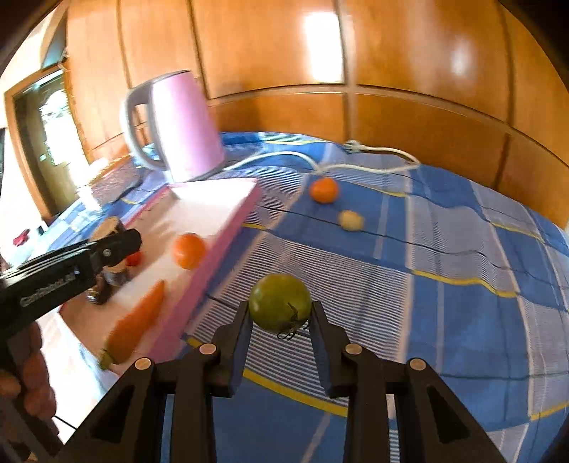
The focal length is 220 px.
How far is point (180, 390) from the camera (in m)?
0.054
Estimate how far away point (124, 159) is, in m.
0.460
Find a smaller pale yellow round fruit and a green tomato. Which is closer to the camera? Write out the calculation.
Smaller pale yellow round fruit: pixel (350, 220), depth: about 25.2 cm
Green tomato: pixel (279, 299), depth: about 10.4 cm
Depths: 10.4 < 25.2
Closer: green tomato
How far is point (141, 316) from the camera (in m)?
0.162
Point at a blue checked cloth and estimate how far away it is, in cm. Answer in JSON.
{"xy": [453, 275], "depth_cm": 18.7}
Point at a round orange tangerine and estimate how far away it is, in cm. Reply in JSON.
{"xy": [188, 248], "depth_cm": 21.2}
